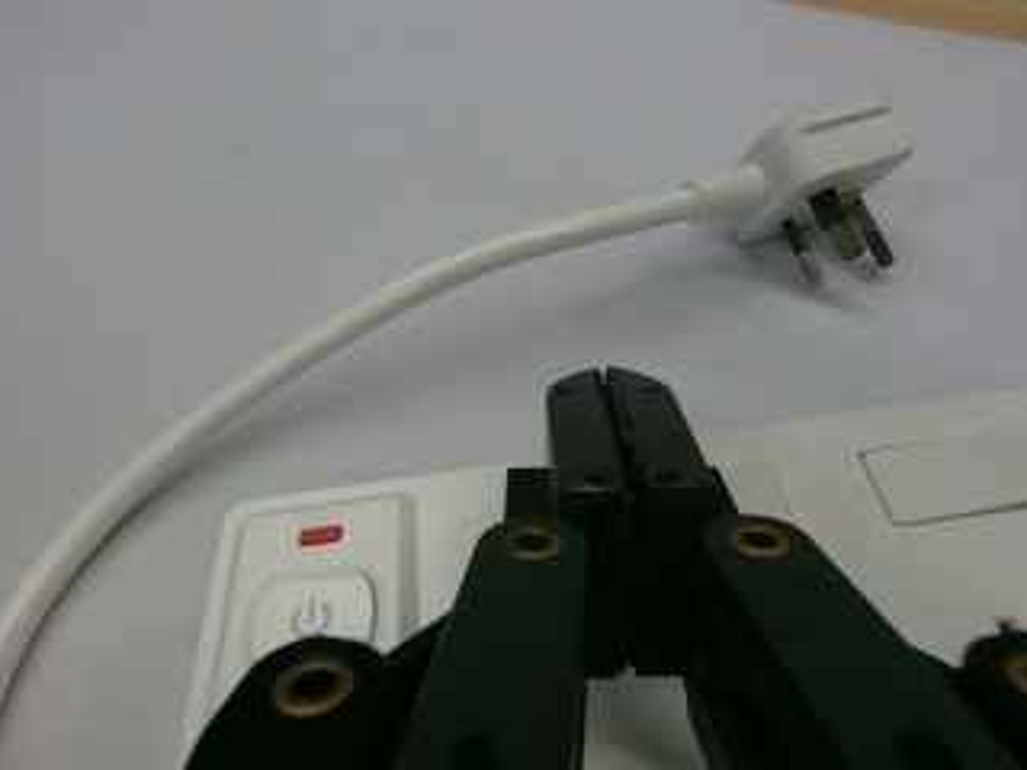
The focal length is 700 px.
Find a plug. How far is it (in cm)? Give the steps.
Pixel: (826, 152)
Edges: (801, 112), (835, 249)
Size in the image = √((835 − 801)² + (249 − 112)²) = 141 px
True size ≈ 3.2 cm
Depth = focal length × true size / size in the image = 700 × 3.2 / 141 = 15.9 cm
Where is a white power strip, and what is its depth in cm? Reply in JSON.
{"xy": [1015, 508], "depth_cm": 10.5}
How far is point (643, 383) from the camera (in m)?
0.10
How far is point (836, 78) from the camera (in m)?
0.24
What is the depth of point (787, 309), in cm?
16.9
